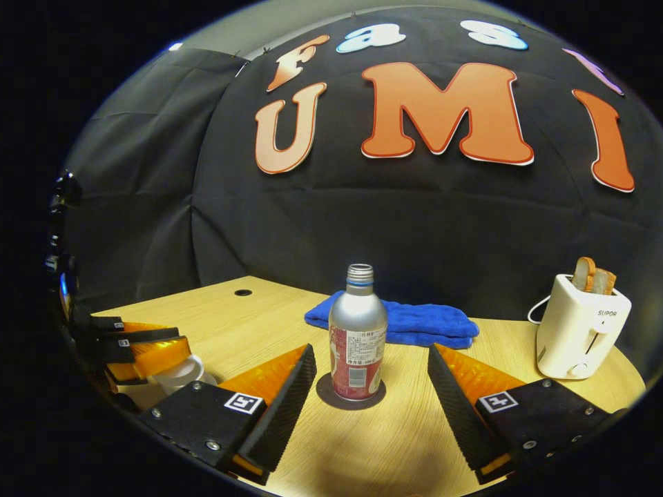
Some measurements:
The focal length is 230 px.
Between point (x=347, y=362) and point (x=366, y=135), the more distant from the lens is point (x=366, y=135).
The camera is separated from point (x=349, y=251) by 56 centimeters.
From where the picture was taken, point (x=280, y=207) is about 67 centimeters away.
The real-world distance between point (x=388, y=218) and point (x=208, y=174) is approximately 94 centimeters.
